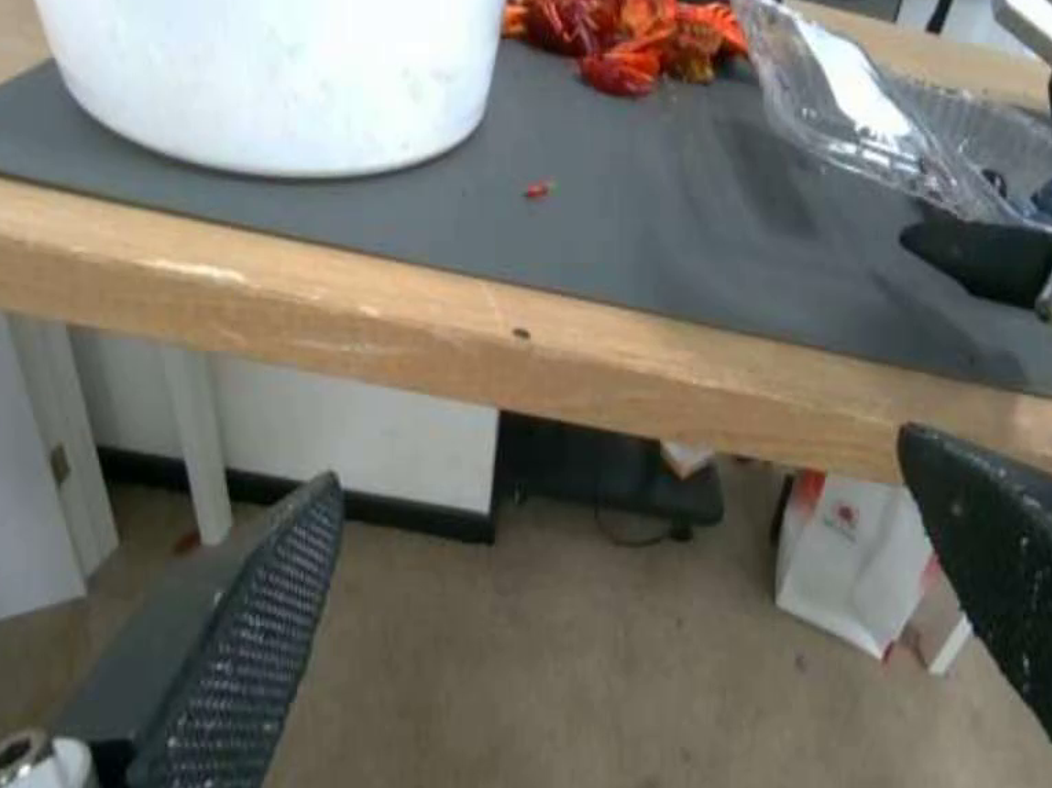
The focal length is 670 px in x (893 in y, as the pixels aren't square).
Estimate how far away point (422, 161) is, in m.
0.289
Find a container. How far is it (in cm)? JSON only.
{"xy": [266, 43], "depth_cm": 23.0}
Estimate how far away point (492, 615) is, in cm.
110.6
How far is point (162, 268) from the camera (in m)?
0.219
